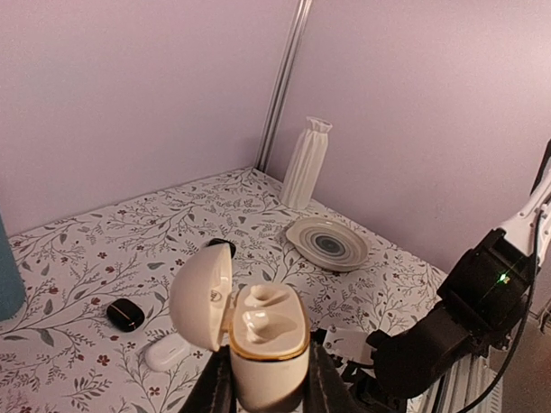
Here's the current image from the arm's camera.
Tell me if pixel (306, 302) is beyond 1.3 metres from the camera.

no

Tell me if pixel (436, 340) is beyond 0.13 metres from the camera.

yes

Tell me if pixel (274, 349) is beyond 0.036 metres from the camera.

yes

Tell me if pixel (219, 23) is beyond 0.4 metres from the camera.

yes

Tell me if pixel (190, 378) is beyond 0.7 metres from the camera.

no

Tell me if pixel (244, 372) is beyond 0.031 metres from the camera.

yes

